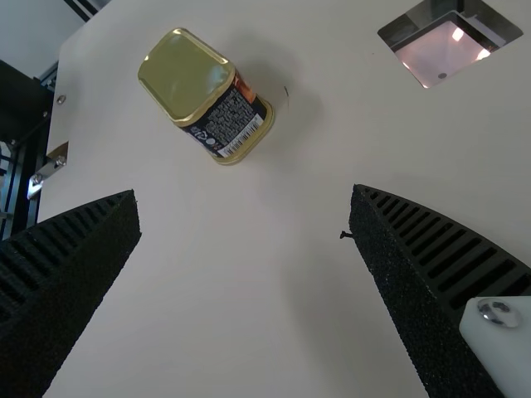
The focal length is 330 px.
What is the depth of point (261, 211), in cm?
20.2
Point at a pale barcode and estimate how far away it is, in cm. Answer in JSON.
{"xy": [257, 120], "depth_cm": 21.6}
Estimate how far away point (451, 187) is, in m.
0.15
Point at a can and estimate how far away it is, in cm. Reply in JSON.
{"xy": [200, 89], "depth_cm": 19.4}
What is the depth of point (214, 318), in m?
0.19
